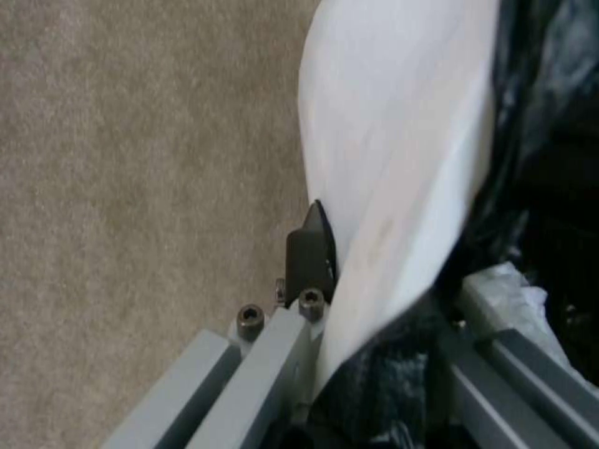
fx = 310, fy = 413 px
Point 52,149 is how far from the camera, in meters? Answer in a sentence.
From the viewpoint of this photo, point 52,149 is 0.32 meters away.
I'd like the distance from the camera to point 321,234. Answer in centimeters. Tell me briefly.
Point 321,234 appears at a camera distance of 13 centimeters.
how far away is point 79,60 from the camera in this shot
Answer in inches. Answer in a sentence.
From the viewpoint of this photo, point 79,60 is 13 inches away.
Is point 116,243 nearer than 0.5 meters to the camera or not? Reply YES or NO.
YES.
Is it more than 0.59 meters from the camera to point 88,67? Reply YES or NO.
NO.
